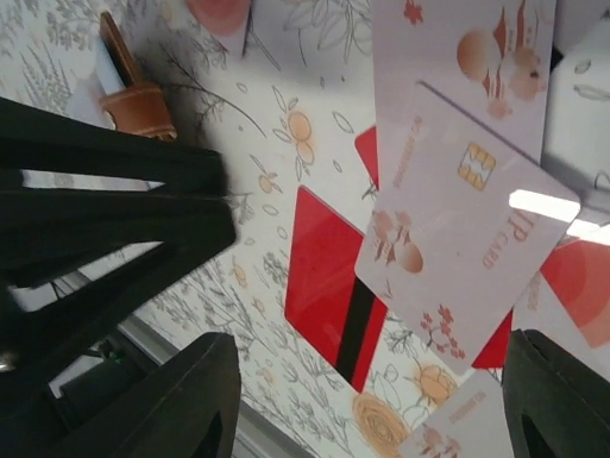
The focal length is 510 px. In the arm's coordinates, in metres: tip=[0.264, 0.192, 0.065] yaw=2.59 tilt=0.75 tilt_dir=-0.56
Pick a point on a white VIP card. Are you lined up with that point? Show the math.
White VIP card: pixel (458, 246)
Going straight down, the gripper lands at: (528, 237)
Error right in the picture: about -0.021 m
Error up in the picture: about -0.012 m
Picture right, in the arm's axes = (cos(yaw), sin(yaw)) = (cos(2.59), sin(2.59)) = (-0.852, 0.524)
Picture up, in the arm's axes = (-sin(yaw), cos(yaw)) = (-0.524, -0.852)
Move = error right * picture right + error up * picture up = -0.021 * (-0.852, 0.524) + (-0.012) * (-0.524, -0.852) = (0.024, -0.001) m
New position = tip + move = (0.264, 0.192) + (0.024, -0.001) = (0.288, 0.191) m
Length of the move = sqrt(0.024^2 + (-0.001)^2) = 0.024 m
Lined up (within 0.02 m)? 0.024 >= 0.02, so no
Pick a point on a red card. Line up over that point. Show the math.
Red card: pixel (334, 312)
Going straight down, the gripper lands at: (528, 237)
Error right in the picture: about -0.082 m
Error up in the picture: about -0.071 m
Picture right, in the arm's axes = (cos(yaw), sin(yaw)) = (cos(2.59), sin(2.59)) = (-0.852, 0.524)
Picture up, in the arm's axes = (-sin(yaw), cos(yaw)) = (-0.524, -0.852)
Move = error right * picture right + error up * picture up = -0.082 * (-0.852, 0.524) + (-0.071) * (-0.524, -0.852) = (0.107, 0.018) m
New position = tip + move = (0.264, 0.192) + (0.107, 0.018) = (0.371, 0.210) m
Length of the move = sqrt(0.107^2 + 0.018^2) = 0.109 m
Already lined up (within 0.02 m)? 0.109 >= 0.02, so no
